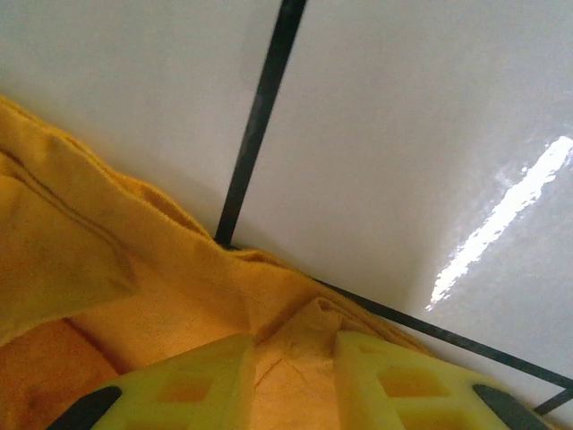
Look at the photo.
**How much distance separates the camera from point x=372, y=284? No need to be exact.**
approx. 3 inches

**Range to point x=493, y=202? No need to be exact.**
approx. 3 inches

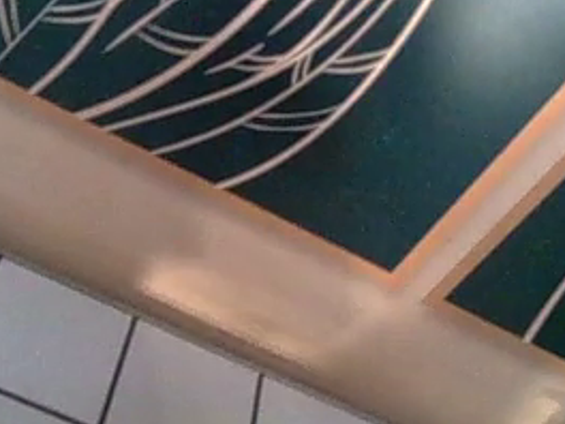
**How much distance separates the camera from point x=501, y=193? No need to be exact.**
approx. 21 inches

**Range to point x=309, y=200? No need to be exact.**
approx. 21 inches

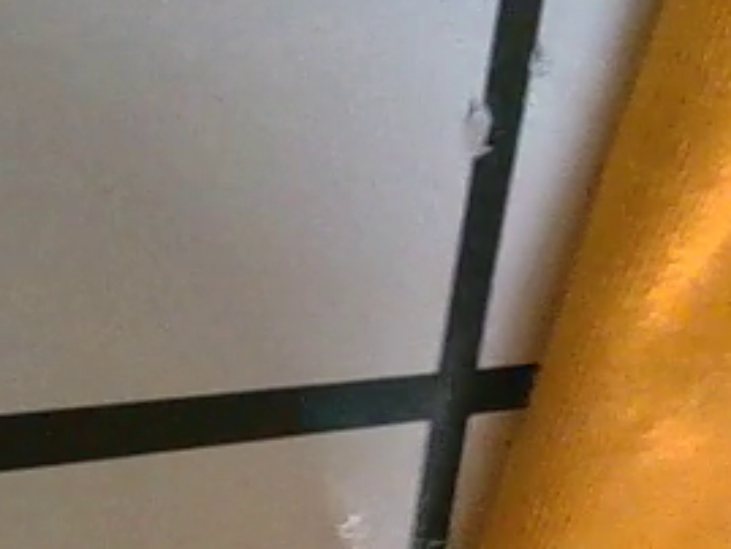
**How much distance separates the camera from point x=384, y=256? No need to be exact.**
approx. 3 inches

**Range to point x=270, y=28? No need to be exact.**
approx. 3 inches

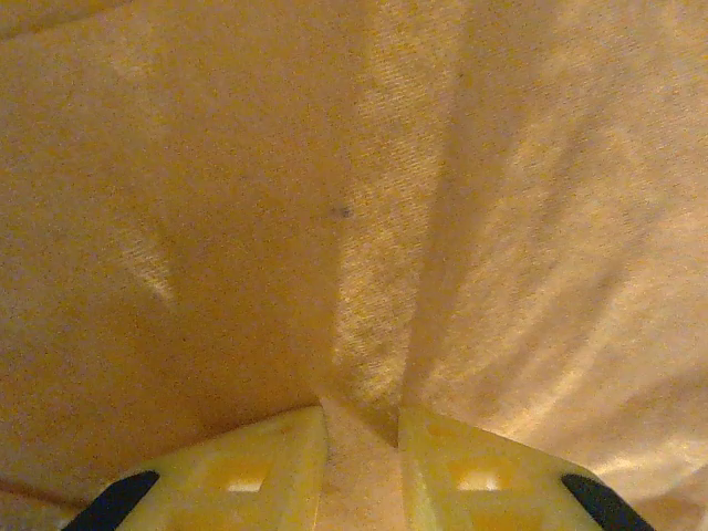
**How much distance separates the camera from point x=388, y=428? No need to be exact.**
approx. 4 inches

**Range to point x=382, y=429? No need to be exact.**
approx. 4 inches

